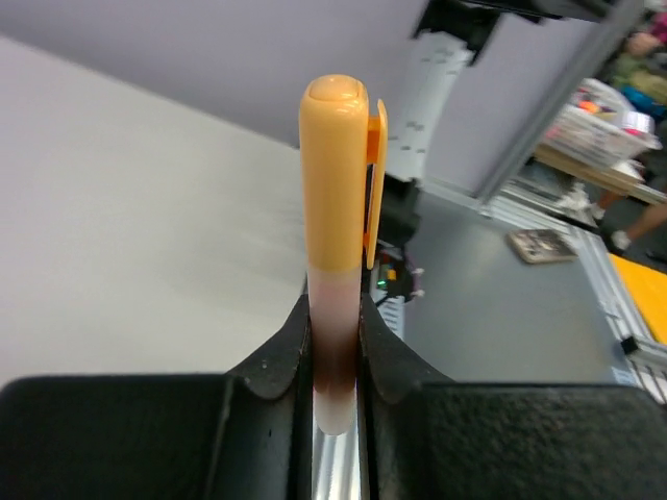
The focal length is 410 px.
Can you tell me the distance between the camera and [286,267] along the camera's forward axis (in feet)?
1.69

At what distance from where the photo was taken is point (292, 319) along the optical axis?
117 millimetres

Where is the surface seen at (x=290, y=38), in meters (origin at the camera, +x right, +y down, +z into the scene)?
(-0.080, -0.347, 0.659)

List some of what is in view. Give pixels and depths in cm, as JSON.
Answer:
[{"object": "orange-yellow cap", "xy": [334, 177], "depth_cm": 8.3}, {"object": "pale pinkish barrel", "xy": [334, 333], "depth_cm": 11.3}]

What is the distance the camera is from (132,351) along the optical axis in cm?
37.7

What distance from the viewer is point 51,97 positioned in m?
0.58

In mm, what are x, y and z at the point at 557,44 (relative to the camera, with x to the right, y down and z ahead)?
(327, -312, 607)

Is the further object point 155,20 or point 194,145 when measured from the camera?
point 155,20

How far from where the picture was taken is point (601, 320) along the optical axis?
67.0cm

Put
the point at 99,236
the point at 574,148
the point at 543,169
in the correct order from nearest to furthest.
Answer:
the point at 99,236
the point at 574,148
the point at 543,169

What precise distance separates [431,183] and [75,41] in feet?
2.23

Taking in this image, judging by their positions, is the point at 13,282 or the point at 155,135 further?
the point at 155,135

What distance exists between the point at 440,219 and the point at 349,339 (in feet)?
2.06

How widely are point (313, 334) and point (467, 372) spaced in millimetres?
435

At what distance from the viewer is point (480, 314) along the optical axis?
0.58 metres

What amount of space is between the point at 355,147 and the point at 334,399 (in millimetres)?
81

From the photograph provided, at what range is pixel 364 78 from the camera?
69.0 centimetres

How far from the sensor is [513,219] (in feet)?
2.62
